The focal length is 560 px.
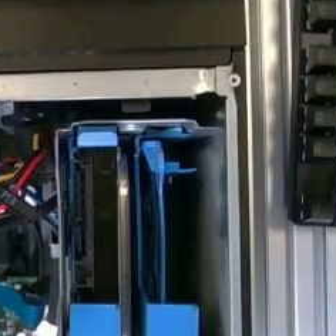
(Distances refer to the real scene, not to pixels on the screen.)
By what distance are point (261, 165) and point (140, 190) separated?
16.3 centimetres

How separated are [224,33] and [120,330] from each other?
0.128m

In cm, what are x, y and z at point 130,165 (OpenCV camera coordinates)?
(-1.8, -0.1, 26.2)

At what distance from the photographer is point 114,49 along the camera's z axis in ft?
0.720

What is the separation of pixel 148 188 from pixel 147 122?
1.52 inches

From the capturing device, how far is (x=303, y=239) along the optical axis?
16.07 inches

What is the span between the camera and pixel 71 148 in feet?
0.779

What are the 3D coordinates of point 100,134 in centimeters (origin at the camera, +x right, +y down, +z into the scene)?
(-2.8, -1.4, 22.8)

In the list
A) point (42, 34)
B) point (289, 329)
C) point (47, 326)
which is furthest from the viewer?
point (289, 329)

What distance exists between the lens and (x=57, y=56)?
0.713 ft

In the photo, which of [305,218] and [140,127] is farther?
[305,218]

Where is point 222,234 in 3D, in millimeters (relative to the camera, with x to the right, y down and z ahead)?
(23, 29, 253)

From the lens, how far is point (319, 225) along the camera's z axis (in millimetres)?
390

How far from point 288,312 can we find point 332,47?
0.588 ft

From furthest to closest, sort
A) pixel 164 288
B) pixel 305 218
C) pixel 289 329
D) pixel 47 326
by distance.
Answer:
pixel 289 329, pixel 305 218, pixel 47 326, pixel 164 288

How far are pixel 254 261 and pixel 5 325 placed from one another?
0.576 ft

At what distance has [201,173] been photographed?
0.275 m

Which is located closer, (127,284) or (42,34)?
(42,34)

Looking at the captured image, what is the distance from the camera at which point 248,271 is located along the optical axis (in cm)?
23.1

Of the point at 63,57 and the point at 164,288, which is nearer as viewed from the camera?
the point at 63,57

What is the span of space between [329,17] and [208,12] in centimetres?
17.7

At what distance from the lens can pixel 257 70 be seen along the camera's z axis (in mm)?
406

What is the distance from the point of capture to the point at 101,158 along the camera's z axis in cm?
23.6
